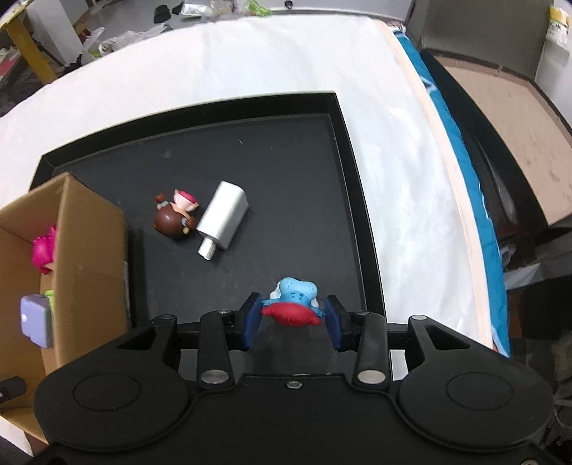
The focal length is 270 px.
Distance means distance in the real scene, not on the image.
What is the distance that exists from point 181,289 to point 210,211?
0.075 meters

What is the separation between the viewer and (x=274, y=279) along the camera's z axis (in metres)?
0.222

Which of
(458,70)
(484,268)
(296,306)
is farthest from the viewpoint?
(458,70)

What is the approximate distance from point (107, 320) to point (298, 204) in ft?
0.626

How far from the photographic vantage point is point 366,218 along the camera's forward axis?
20.6cm

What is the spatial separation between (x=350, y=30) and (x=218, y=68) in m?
0.223

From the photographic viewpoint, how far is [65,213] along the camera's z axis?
5.10 inches

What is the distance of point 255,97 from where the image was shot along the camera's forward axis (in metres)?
0.247

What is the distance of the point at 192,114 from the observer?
10.01 inches

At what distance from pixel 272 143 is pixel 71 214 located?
20.0 centimetres

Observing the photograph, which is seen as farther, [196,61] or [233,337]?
[196,61]

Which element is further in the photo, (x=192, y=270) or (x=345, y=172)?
(x=345, y=172)

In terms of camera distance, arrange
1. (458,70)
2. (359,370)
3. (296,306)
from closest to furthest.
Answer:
(359,370) < (296,306) < (458,70)

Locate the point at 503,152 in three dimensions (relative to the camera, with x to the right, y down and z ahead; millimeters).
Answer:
(275, -110, 258)

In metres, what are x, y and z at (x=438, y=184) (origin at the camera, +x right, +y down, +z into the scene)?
(0.150, -0.055, 0.246)

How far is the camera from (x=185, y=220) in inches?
8.34

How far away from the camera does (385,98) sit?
0.283m

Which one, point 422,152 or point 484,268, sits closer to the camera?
point 484,268

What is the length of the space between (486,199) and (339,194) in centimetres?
23.7

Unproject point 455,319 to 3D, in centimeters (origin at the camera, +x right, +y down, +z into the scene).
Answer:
(14.8, 7.6, 20.5)

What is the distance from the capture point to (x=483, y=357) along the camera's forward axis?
0.055 meters

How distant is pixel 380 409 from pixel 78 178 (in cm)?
38.5

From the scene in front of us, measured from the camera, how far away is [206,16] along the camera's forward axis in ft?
2.996
